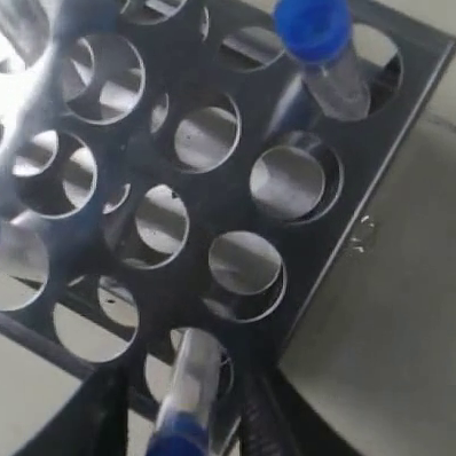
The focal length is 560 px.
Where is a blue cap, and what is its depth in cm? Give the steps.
Location: (313, 28)
Opposite edges: (277, 31), (351, 31)
Size in the image = 351 - 277 = 74 px
Physical size: about 1.3 cm
Depth = focal length * physical size / size in the image = 560 * 1.3 / 74 = 9.8 cm
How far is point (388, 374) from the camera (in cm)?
20.8
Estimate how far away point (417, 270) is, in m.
0.205
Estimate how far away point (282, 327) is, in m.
0.126
